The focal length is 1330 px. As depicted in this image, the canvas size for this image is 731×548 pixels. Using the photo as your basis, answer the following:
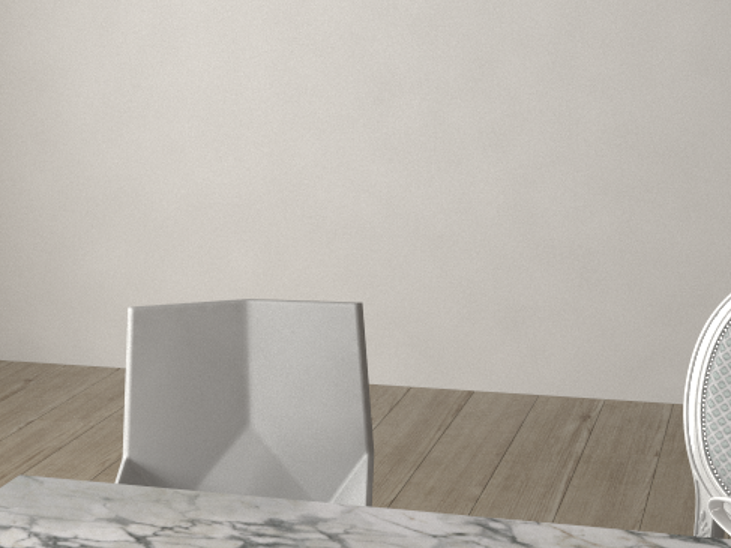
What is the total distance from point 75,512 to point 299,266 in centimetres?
240

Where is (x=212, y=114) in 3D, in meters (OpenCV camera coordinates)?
(-0.47, -0.49, 4.06)

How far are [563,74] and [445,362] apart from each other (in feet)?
3.07

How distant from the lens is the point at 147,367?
82.4 inches

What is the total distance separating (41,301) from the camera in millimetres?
4394

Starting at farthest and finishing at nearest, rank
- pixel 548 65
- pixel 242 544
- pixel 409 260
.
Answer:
1. pixel 409 260
2. pixel 548 65
3. pixel 242 544

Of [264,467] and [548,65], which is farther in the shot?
[548,65]

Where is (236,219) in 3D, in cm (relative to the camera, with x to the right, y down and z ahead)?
(-40, -17, 412)

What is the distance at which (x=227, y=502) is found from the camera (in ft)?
5.66

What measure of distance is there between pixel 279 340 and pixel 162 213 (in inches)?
85.5

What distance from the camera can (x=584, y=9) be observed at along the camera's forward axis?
3.65 metres

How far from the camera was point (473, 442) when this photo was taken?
3576 mm

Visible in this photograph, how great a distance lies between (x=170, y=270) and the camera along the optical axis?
13.9 feet

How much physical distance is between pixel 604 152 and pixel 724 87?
14.8 inches

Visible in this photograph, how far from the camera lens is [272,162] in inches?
159

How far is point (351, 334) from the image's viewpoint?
2.07 m

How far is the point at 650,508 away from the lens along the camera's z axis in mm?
3109

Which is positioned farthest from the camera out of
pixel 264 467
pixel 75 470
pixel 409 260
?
pixel 409 260

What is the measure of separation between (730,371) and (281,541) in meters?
0.73

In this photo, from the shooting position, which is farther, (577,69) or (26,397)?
(26,397)

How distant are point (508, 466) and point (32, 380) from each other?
65.2 inches

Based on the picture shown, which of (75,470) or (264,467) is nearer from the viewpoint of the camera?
(264,467)

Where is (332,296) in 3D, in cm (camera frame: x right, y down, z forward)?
(-10, 7, 408)
